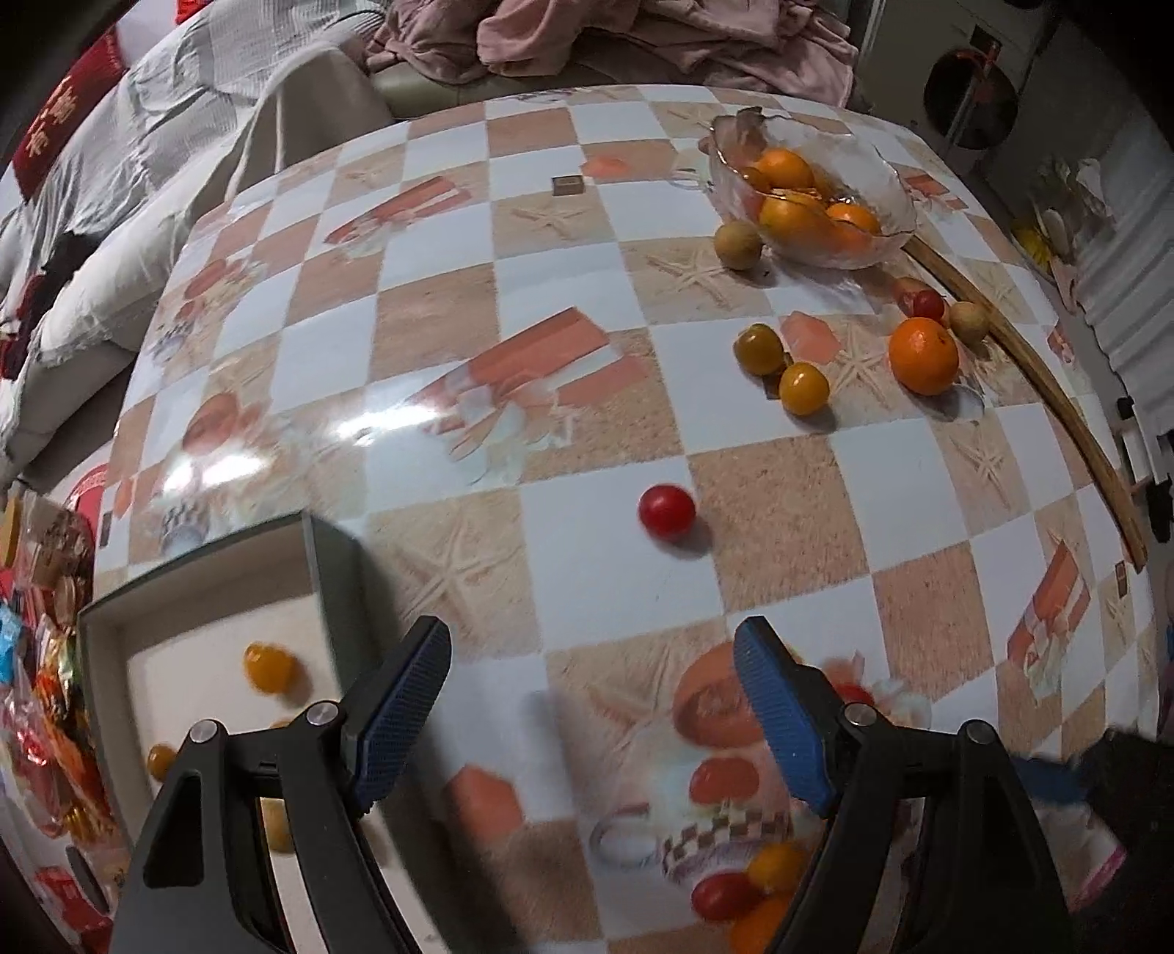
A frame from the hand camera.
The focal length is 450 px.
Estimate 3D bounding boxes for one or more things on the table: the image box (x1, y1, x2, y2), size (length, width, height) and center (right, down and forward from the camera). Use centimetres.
red cherry tomato: [638, 484, 696, 540]; [1.7, 1.7, 1.6]; [2.7, 1.3, 15.6] cm

